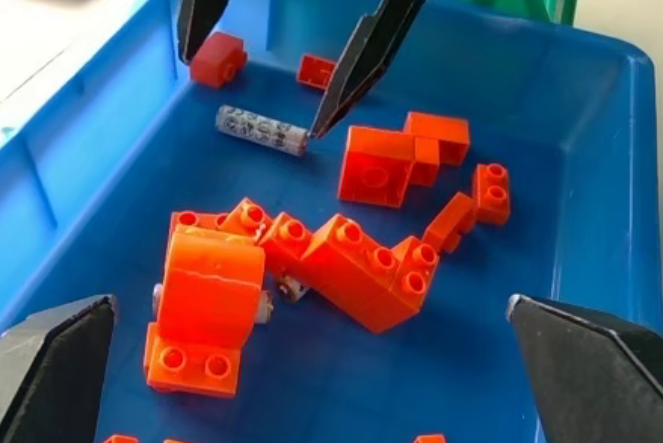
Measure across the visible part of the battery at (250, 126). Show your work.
Physical span ≈ 4.5 cm
Endpoints: (216, 116), (306, 143)
Apparent span = √((306 - 216)² + (143 - 116)²) = 94 px
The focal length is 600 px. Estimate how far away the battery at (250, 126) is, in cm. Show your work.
Distance = focal length · physical span / apparent span = 600 · 4.5 / 94 = 28.7 cm
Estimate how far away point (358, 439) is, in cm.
20.2
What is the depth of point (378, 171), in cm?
25.0
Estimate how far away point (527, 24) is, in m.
0.266
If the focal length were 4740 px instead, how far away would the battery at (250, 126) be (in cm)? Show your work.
Distance = focal length · physical span / apparent span = 4740 · 4.5 / 94 = 226.9 cm
